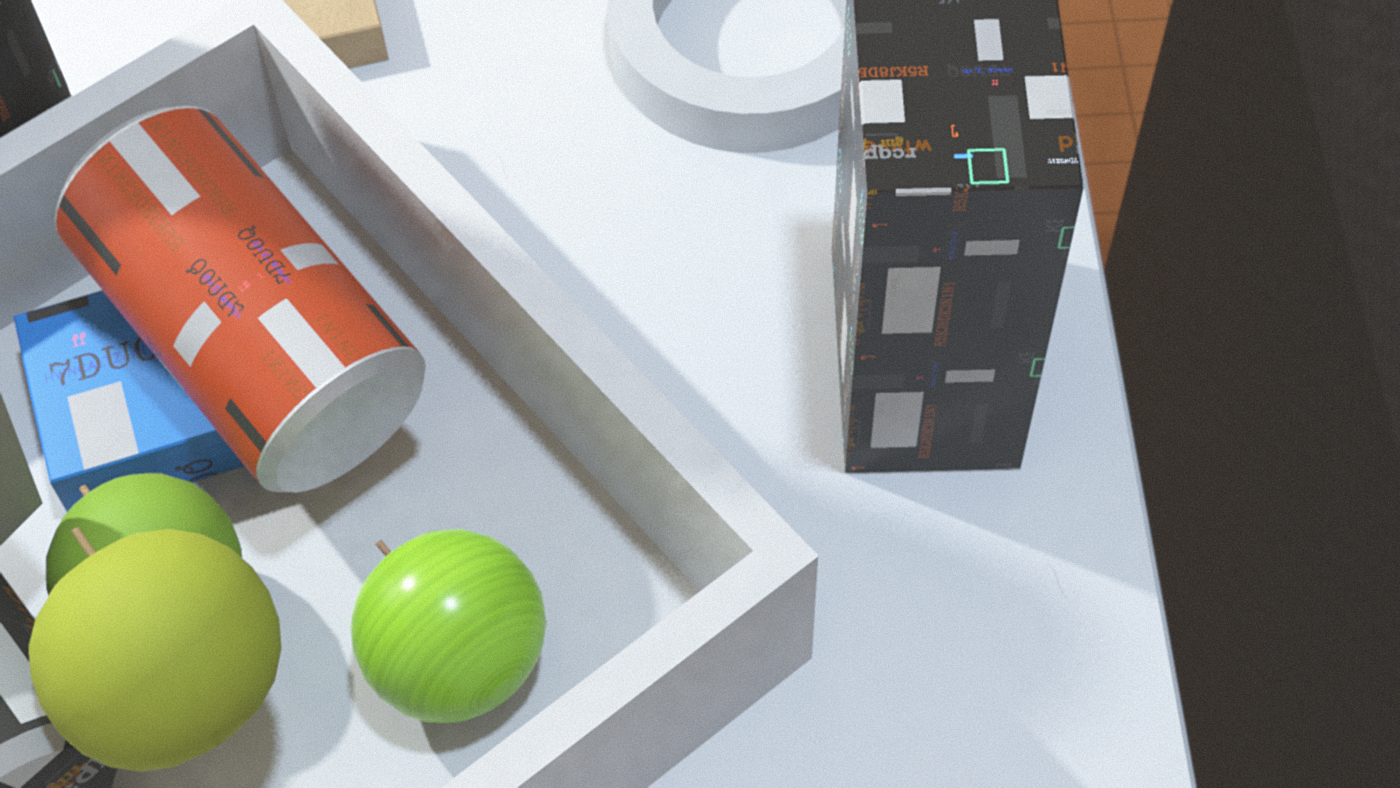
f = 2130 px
Prompt: What's the camera depth reading for the box near x=949, y=227?
Response: 615 mm

Prompt: Length of the straight line joining the can near x=239, y=298 and pixel x=561, y=745?
Response: 176 mm

Prompt: Let me know the depth of pixel x=118, y=669.
Response: 585 mm

Prompt: What's the front-to-back distance from pixel x=285, y=661 to pixel x=496, y=142, relative to the camera?
Response: 114 mm

Prompt: Estimate how far from the lens the can near x=239, y=298 is.
Response: 667 mm

Prompt: Estimate depth: pixel x=569, y=494.
Response: 734 mm

Prompt: How far does the camera sit from pixel x=238, y=383?
Response: 664 mm

Prompt: Estimate the distance from the camera to pixel x=561, y=745.
Response: 610 mm

